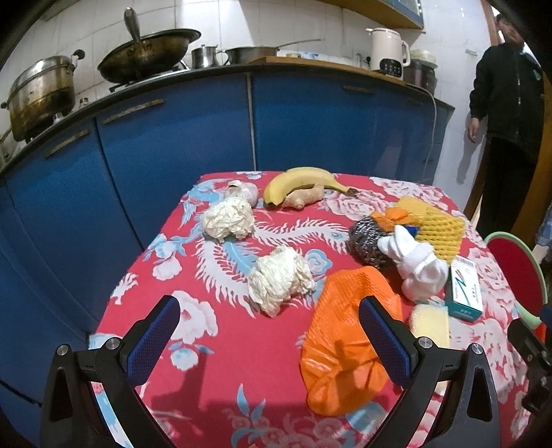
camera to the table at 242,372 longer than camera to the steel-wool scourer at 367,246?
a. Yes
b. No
b
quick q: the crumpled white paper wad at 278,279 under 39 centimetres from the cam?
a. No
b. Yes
b
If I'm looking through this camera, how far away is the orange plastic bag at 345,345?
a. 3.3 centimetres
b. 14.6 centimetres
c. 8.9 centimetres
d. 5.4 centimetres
b
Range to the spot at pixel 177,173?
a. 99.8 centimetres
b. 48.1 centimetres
b
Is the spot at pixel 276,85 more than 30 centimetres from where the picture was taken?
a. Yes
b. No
a
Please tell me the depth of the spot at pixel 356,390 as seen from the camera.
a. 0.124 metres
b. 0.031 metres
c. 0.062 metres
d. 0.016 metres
a
